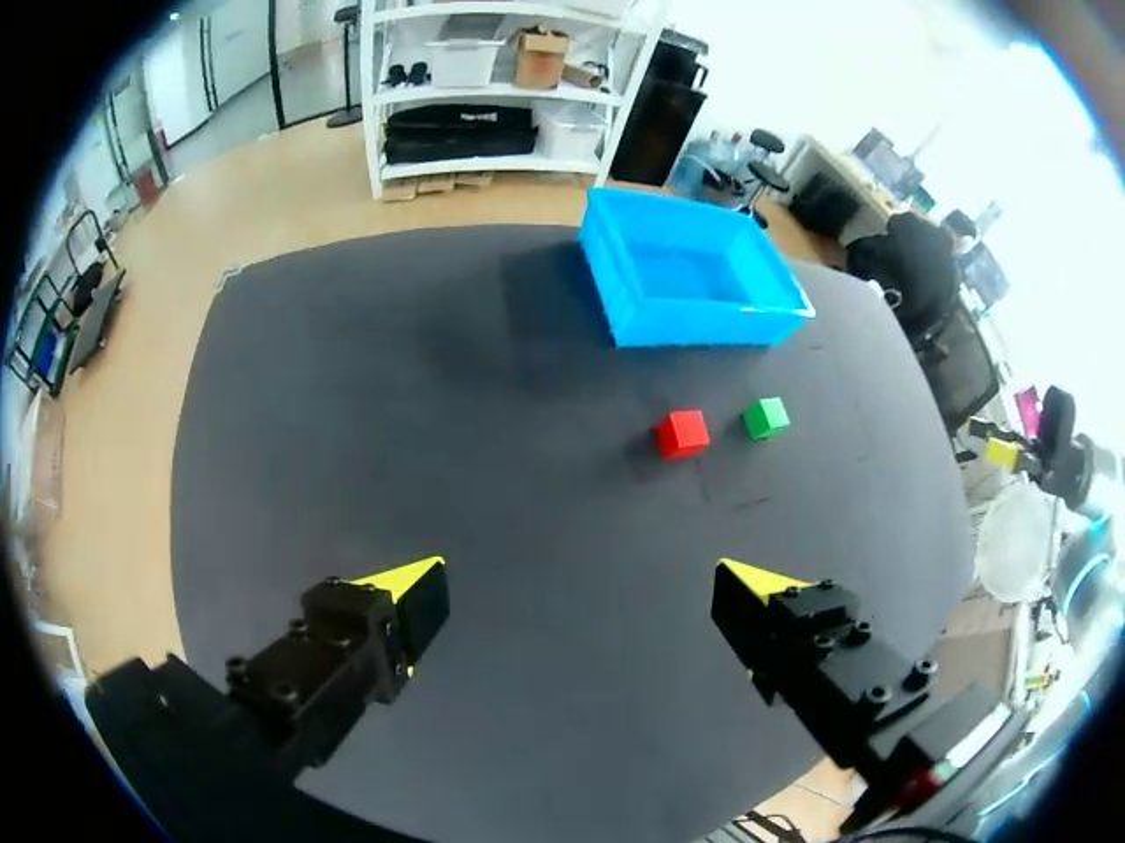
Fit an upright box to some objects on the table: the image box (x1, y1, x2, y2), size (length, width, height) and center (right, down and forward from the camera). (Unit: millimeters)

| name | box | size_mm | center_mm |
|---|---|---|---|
| red cube | [656, 409, 710, 460] | [34, 33, 29] | [97, 13, 293] |
| green cube | [744, 397, 789, 441] | [33, 32, 30] | [192, 0, 316] |

